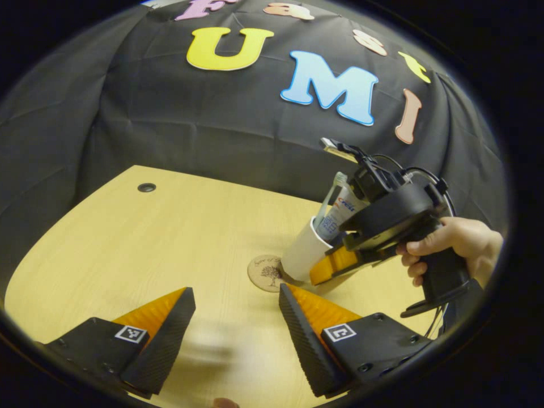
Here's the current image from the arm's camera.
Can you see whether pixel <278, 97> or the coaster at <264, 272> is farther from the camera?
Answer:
Pixel <278, 97>
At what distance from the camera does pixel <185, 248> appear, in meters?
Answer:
0.323 meters
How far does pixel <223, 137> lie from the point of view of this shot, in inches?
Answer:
26.6 inches
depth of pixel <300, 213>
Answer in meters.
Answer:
0.606 meters
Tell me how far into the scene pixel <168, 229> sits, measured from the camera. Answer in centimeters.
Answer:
35.2 centimeters
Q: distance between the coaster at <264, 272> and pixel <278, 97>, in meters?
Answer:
0.690 meters
